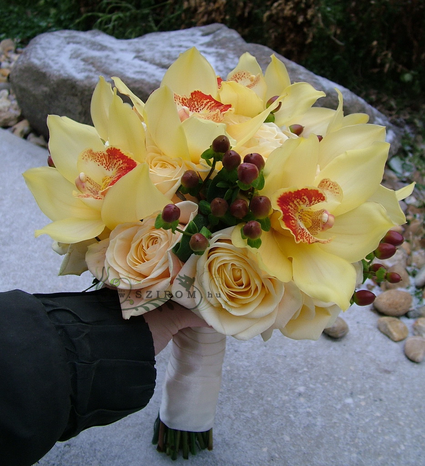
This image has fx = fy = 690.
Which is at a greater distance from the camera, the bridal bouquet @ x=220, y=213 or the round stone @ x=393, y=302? the round stone
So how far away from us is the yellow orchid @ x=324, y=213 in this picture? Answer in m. about 0.436 m
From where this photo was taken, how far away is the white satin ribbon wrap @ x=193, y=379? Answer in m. about 0.564 m
